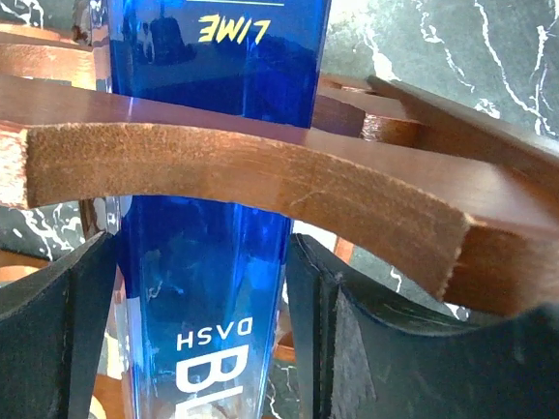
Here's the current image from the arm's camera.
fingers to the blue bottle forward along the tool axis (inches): 0.6
